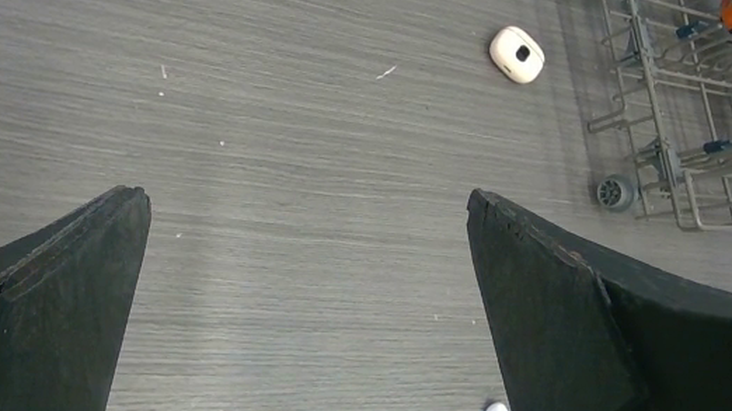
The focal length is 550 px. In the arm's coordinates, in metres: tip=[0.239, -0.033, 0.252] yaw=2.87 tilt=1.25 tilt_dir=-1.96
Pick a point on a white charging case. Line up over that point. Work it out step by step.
White charging case: pixel (516, 55)
Spot straight below the gripper: (180, 276)
Error right in the image ≈ 0.285 m
Error up in the image ≈ 0.206 m
Image right, in the arm's axes = (cos(yaw), sin(yaw)) = (cos(2.87), sin(2.87)) = (-0.963, 0.268)
Image up, in the arm's axes = (-sin(yaw), cos(yaw)) = (-0.268, -0.963)
Move = error right * image right + error up * image up = 0.285 * (-0.963, 0.268) + 0.206 * (-0.268, -0.963) = (-0.330, -0.122) m
Target = tip + move = (0.239, -0.033) + (-0.330, -0.122) = (-0.091, -0.155) m
Length of the move = sqrt((-0.330)^2 + (-0.122)^2) = 0.352 m
Lined up to begin with (within 0.02 m)? 0.352 >= 0.02, so no
